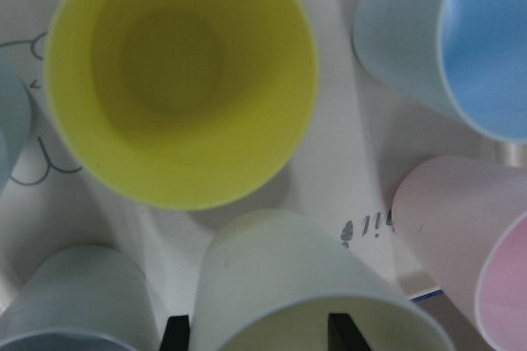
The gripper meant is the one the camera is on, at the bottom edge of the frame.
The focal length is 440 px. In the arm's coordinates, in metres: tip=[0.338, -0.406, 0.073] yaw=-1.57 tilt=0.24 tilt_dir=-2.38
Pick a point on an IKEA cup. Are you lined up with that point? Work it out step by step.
IKEA cup: at (424, 35)
Spot straight below the gripper: (224, 247)
Error right in the image ~ 0.052 m
Error up in the image ~ 0.104 m
Image right, in the arm's axes = (cos(yaw), sin(yaw)) = (cos(-1.57), sin(-1.57)) = (0.001, -1.000)
Image up, in the arm's axes = (-sin(yaw), cos(yaw)) = (1.000, 0.001)
Move = error right * image right + error up * image up = 0.052 * (0.001, -1.000) + 0.104 * (1.000, 0.001) = (0.104, -0.052) m
Goal = tip + move = (0.338, -0.406) + (0.104, -0.052) = (0.442, -0.458) m
Length of the move = sqrt(0.104**2 + (-0.052)**2) = 0.116 m
Lined up (within 0.02 m)? 0.116 >= 0.02, so no
